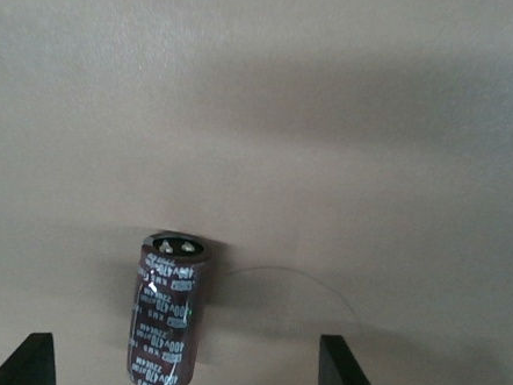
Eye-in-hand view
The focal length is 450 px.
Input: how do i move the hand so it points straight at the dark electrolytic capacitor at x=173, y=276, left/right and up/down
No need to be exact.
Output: Left 0 inches, up 1 inch
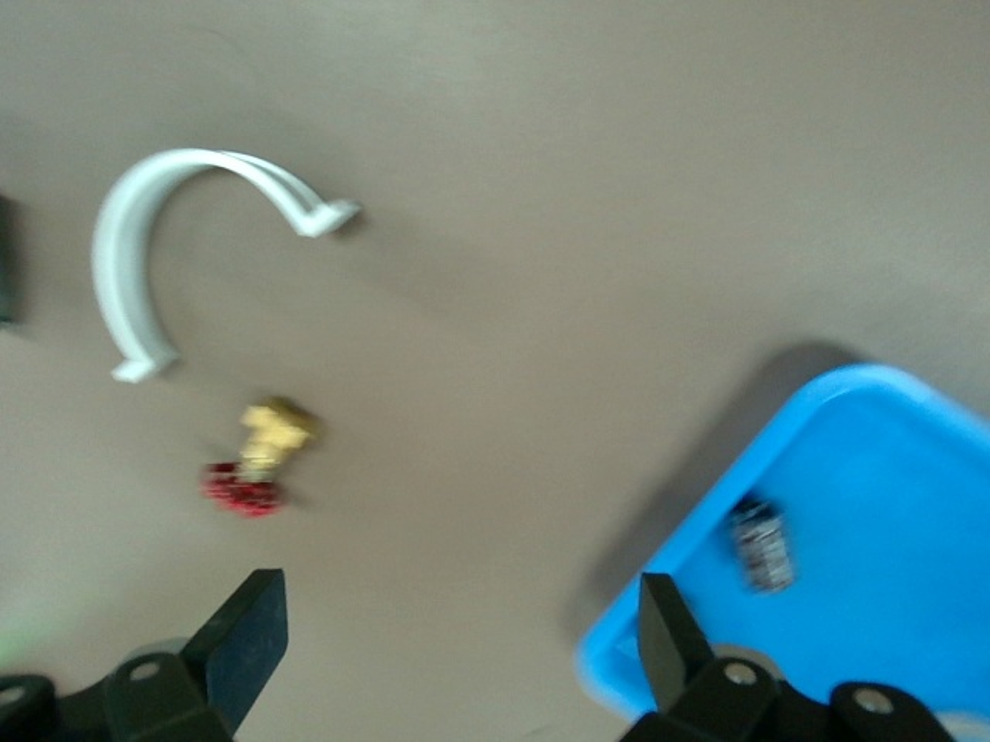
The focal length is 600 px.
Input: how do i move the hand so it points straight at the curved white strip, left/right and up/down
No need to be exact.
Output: Left 8 inches, up 6 inches
